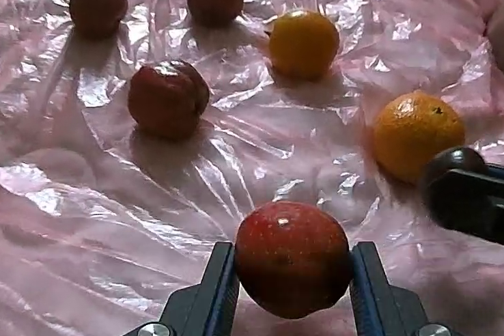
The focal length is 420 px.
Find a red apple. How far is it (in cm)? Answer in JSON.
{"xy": [292, 258], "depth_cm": 10.2}
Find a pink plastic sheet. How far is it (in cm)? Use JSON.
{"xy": [16, 205], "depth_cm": 13.6}
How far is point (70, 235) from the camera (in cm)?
13.6
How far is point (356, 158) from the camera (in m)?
0.190
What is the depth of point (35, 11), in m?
0.199
